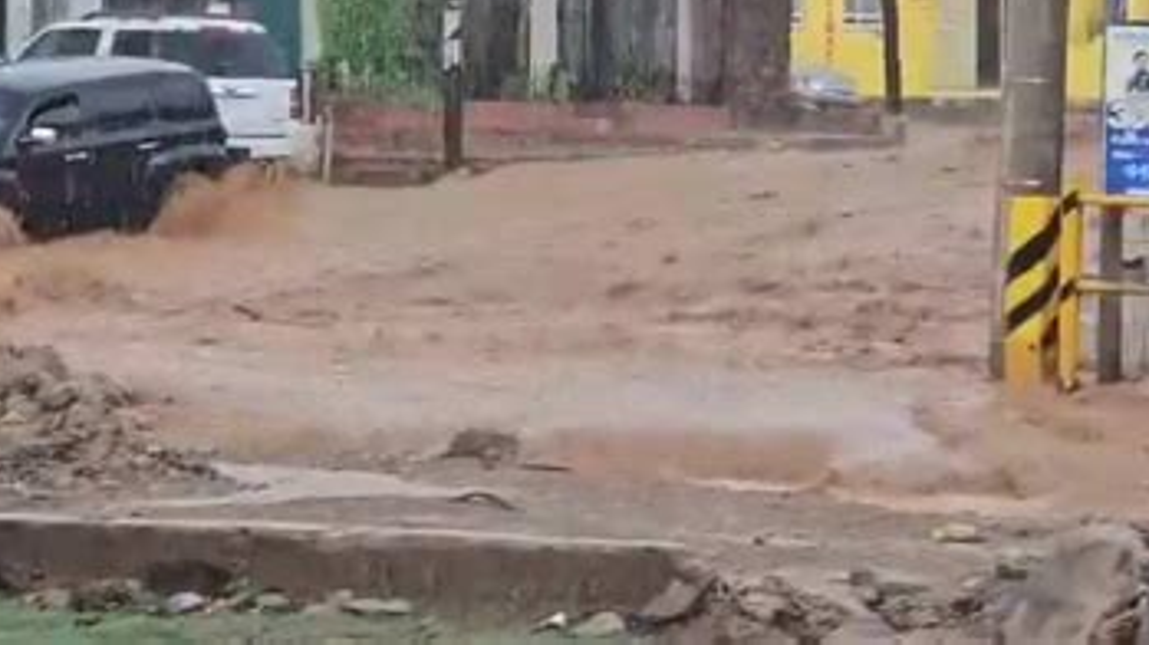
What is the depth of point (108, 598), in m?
13.672
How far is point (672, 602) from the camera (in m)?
12.789
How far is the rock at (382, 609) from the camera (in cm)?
1344.9
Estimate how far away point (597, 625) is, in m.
12.945
